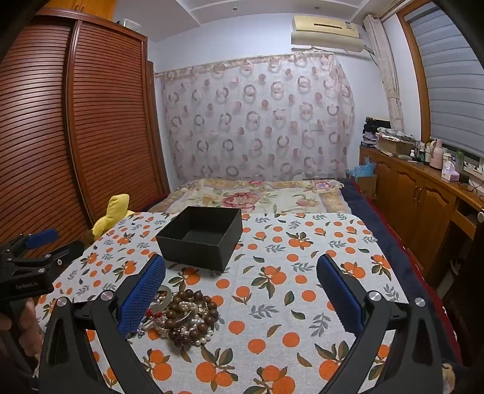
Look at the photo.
The black box width? Answer: 14.7 centimetres
Give the depth of the floral blanket at x=318, y=196 relative to the camera. Answer: 121.6 centimetres
What's farther from the viewpoint: the yellow plush toy or the cloth at x=278, y=326? Answer: the yellow plush toy
